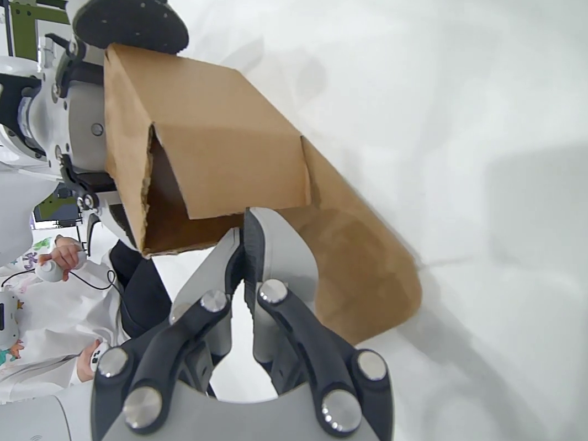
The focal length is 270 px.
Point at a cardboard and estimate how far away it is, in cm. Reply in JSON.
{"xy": [198, 149], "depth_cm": 10.7}
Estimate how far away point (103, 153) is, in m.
0.179
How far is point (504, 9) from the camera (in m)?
0.068
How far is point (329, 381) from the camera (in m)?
0.060
